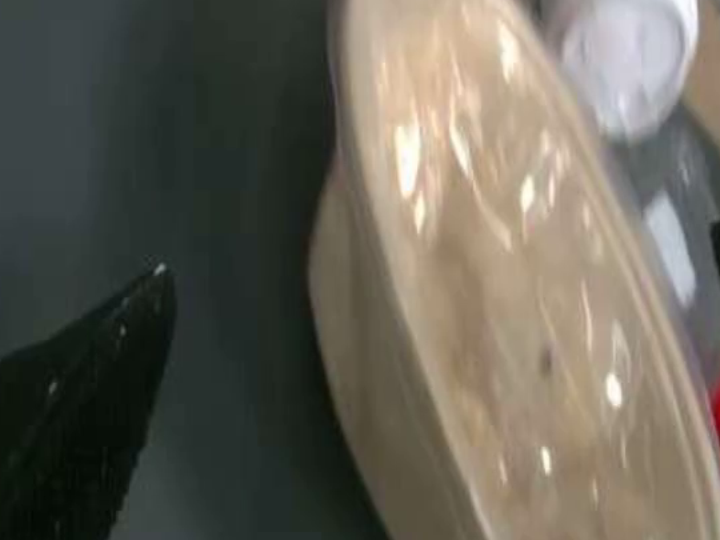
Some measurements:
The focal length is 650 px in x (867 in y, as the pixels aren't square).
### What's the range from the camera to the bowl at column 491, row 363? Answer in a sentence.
The z-distance from the camera to the bowl at column 491, row 363 is 241 mm.

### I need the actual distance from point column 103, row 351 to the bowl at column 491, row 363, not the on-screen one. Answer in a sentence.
The estimated distance from the bowl at column 491, row 363 to point column 103, row 351 is 169 mm.

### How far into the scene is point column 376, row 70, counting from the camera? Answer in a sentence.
Looking through the camera, point column 376, row 70 is about 177 mm away.

